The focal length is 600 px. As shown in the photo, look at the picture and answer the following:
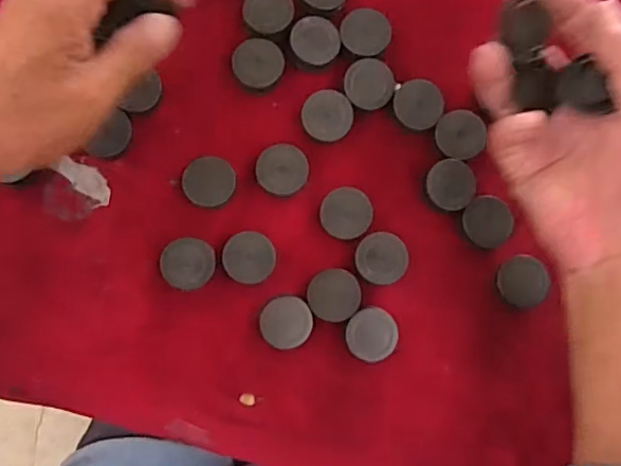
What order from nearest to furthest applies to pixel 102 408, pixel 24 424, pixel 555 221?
pixel 555 221 < pixel 102 408 < pixel 24 424

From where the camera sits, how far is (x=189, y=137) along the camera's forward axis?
391 millimetres

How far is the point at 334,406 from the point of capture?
39.0cm

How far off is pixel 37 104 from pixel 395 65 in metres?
0.23

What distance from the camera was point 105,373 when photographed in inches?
14.63

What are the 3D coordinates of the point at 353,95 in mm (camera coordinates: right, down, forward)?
(28, -88, 388)

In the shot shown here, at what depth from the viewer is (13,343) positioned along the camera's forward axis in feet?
1.23

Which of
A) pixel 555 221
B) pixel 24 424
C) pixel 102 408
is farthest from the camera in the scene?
pixel 24 424

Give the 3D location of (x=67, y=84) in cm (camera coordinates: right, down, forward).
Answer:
(-10.9, -6.6, 26.7)

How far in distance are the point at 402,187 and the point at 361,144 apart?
0.04 m

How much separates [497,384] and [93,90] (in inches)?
11.72

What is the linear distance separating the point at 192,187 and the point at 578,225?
220 millimetres

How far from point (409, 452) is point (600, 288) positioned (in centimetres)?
16.7

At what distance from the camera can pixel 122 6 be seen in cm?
29.2

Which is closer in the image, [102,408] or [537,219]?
[537,219]

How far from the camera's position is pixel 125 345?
37.3 cm

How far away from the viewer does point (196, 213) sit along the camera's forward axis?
38.3 cm

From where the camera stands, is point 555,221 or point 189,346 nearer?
point 555,221

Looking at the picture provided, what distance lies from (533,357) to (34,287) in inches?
12.66

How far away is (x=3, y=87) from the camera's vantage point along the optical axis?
0.26m

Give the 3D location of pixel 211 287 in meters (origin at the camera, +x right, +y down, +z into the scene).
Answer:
(-0.062, 0.034, 0.377)

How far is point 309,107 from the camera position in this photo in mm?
385

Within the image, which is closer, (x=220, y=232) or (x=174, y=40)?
(x=174, y=40)
